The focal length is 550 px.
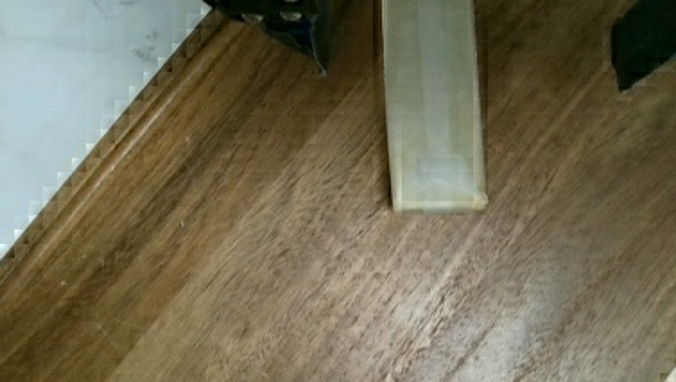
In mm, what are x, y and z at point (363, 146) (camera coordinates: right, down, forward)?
(10, -18, 221)

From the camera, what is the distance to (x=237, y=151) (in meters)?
0.23

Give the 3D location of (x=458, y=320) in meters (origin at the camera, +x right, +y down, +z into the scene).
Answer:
(0.046, 0.049, 0.211)

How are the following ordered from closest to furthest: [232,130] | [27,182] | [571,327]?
[571,327] → [232,130] → [27,182]

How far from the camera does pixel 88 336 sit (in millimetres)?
227

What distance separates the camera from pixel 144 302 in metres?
0.23

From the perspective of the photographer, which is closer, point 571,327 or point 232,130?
point 571,327

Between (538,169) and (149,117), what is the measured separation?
0.521 ft

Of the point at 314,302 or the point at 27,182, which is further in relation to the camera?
the point at 27,182

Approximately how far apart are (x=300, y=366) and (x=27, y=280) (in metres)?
0.12

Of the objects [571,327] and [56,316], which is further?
[56,316]

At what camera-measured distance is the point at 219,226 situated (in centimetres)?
22.5

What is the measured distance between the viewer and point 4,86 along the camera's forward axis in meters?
0.26

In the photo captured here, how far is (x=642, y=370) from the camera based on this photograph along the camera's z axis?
0.661 ft

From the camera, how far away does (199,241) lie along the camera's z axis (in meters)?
0.23

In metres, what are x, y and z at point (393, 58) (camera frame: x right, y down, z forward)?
(0.019, -0.047, 0.192)

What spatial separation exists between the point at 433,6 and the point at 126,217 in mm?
146

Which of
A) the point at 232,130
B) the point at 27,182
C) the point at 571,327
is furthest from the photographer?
the point at 27,182

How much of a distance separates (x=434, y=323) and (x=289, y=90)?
4.29 inches

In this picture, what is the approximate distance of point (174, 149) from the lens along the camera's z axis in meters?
0.23

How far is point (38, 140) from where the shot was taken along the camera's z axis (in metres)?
0.25

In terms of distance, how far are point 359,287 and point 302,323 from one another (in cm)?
2.6

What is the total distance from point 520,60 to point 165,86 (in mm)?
145
